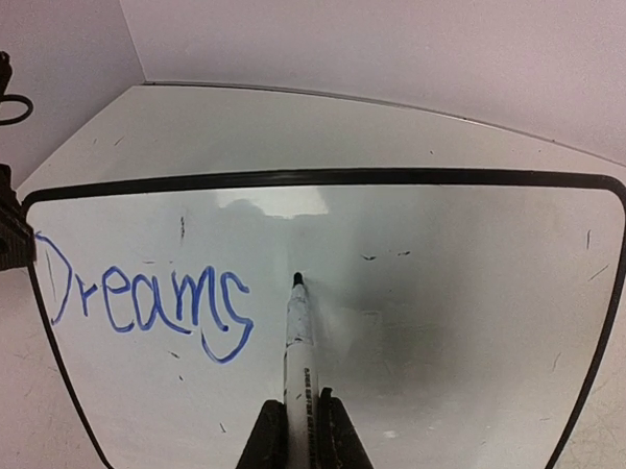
Prompt: Estimate the camera's range to the white marker at pixel 298,338. (Unit: cm)
Response: 11.2cm.

Prompt: Of the spot at 38,142 and the spot at 126,417, which one is farther from the camera?
Response: The spot at 38,142.

Prompt: The spot at 297,467 — depth? (Unit: cm)
Response: 6.9cm.

Prompt: The spot at 133,378 or the spot at 91,124, farther from camera?
Response: The spot at 91,124.

Prompt: Identify whichever of the spot at 24,170 and the spot at 385,361 lies farther from the camera.
Response: The spot at 24,170.

